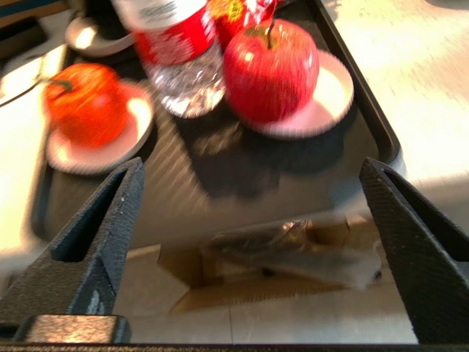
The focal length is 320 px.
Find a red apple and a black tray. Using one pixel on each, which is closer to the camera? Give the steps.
Red apple: at (271, 67), depth ≈ 23.1 cm
Black tray: at (234, 180), depth ≈ 26.1 cm
Depths: 23.1 < 26.1
Answer: red apple
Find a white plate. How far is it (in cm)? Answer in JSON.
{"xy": [73, 159], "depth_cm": 29.3}
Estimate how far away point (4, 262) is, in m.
0.277
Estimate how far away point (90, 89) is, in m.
0.275
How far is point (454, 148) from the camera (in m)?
0.243
